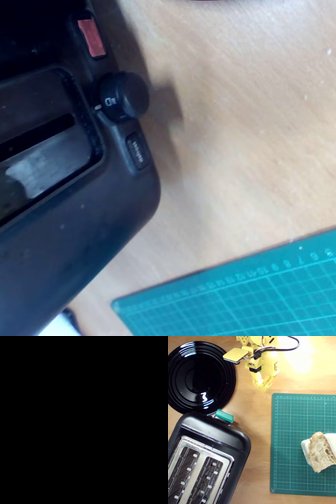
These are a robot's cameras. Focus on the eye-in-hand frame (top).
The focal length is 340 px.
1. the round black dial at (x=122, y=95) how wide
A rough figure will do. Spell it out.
Three centimetres.
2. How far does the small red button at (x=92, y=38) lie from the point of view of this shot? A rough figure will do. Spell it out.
Twenty-three centimetres.
